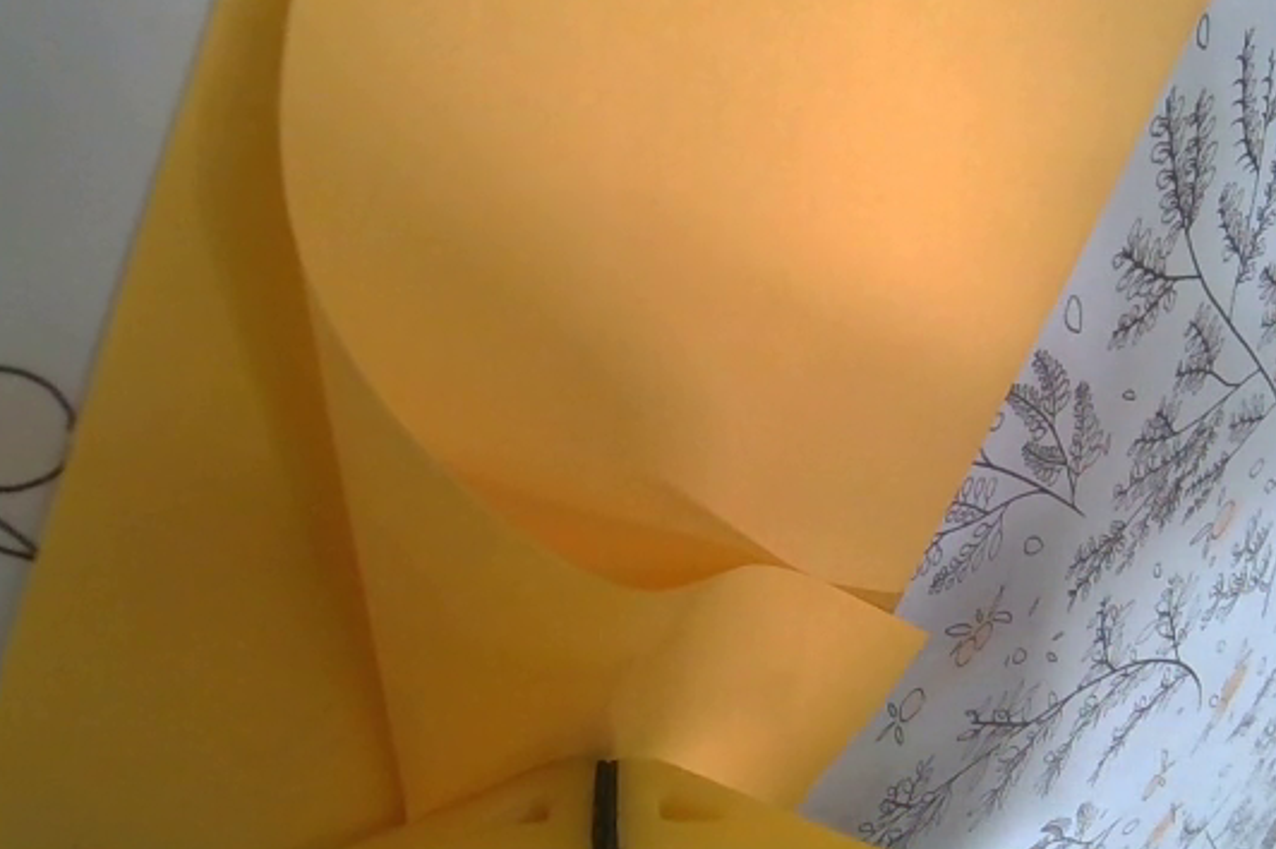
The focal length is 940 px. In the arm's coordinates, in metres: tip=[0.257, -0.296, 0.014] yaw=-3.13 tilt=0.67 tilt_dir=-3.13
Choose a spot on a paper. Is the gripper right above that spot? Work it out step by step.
Paper: at (190, 732)
Spot straight below the gripper: (595, 793)
Offset right in the image ≈ -0.035 m
Offset up in the image ≈ 0.028 m
Image right, in the arm's axes = (cos(yaw), sin(yaw)) = (cos(-3.13), sin(-3.13)) = (-1.000, -0.012)
Image up, in the arm's axes = (-sin(yaw), cos(yaw)) = (0.012, -1.000)
Move = offset right · image right + offset up · image up = -0.035 · (-1.000, -0.012) + 0.028 · (0.012, -1.000) = (0.035, -0.028) m
Target = tip + move = (0.257, -0.296) + (0.035, -0.028) = (0.292, -0.324) m
Distance to move = √(0.035² + (-0.028)²) = 0.045 m
Lined up (within 0.02 m)? 0.045 ≥ 0.02, so no
